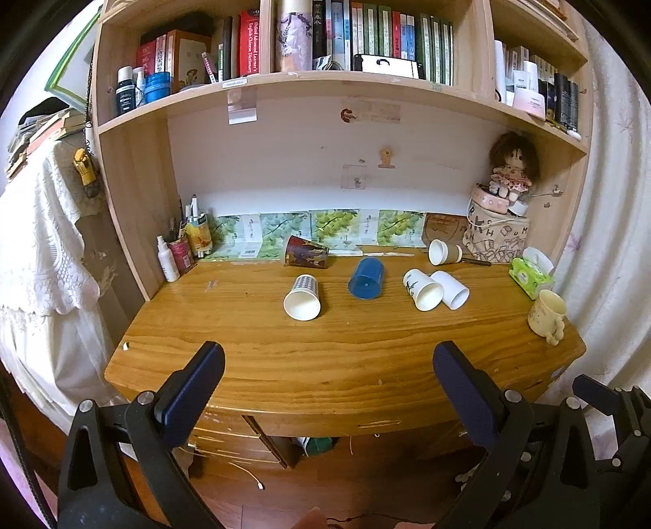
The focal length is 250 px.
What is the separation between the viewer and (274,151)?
628mm

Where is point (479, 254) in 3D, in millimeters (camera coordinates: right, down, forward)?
(484, -54, 683)

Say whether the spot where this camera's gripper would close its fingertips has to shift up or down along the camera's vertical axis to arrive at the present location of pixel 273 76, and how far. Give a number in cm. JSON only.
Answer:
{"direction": "up", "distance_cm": 33.3}

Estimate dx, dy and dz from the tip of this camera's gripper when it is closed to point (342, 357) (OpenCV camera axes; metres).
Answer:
(0.029, 0.118, 0.296)

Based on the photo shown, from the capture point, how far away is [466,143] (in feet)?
1.977

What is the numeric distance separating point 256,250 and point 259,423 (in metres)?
0.499

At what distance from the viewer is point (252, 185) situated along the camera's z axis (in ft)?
2.236

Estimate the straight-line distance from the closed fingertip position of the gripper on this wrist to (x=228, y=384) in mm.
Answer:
333

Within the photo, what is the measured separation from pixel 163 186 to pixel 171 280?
27.7 cm

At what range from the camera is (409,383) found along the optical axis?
0.377 meters

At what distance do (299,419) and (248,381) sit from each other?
0.351ft

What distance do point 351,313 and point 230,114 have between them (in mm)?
610

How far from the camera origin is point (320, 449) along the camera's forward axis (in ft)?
2.623

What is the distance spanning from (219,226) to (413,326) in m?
0.645

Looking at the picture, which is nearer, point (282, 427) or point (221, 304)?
point (282, 427)

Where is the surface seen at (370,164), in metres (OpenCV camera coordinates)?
(0.126, -0.304, 0.657)

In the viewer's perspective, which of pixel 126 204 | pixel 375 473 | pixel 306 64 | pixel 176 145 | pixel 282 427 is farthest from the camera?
pixel 375 473

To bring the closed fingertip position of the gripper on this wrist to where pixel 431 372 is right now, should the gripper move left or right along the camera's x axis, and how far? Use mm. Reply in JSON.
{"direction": "right", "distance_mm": 186}

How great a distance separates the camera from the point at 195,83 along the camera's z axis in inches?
17.27

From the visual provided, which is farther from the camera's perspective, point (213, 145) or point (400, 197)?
point (400, 197)

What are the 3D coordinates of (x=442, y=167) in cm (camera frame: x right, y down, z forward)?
(35.2, -31.7, 65.2)

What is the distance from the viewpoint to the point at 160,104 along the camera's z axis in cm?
28.6

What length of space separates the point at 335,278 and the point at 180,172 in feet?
1.895

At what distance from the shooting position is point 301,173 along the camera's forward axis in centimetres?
66.8

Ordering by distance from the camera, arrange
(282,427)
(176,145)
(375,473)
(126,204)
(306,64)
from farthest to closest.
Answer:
(375,473) → (176,145) → (126,204) → (282,427) → (306,64)

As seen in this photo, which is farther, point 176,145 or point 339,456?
point 339,456

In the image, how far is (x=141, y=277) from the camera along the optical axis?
51.0 cm
